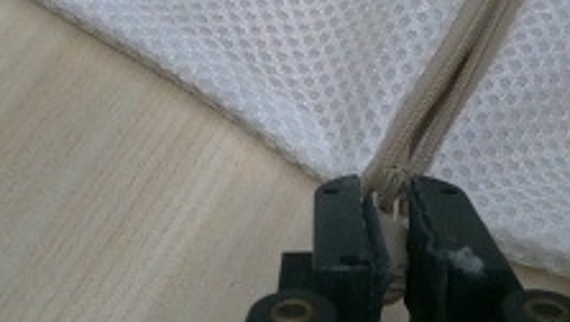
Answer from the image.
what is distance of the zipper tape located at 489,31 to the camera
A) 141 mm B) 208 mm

A

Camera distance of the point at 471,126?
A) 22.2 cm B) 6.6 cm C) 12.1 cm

C

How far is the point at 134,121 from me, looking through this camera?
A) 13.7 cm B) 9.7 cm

A

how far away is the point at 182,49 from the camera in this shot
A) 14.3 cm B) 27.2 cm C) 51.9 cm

A

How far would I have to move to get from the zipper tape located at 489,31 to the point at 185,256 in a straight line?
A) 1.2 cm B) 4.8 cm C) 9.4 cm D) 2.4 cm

C

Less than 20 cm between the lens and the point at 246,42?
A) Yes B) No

A

